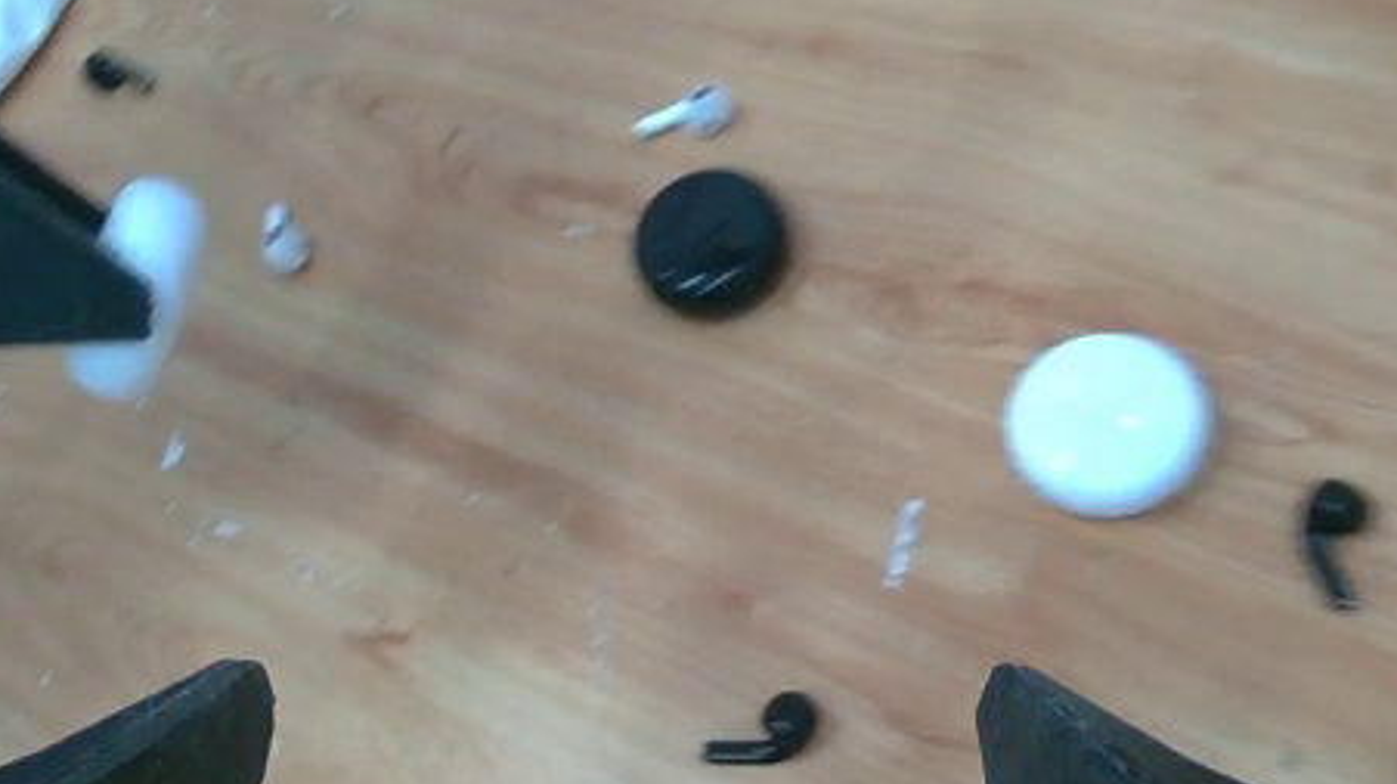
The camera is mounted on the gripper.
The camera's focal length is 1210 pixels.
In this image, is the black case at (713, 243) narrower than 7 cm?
Yes
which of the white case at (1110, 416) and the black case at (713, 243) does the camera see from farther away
The black case
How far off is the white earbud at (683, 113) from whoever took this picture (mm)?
397 mm
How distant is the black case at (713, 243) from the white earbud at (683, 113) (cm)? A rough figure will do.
7 cm
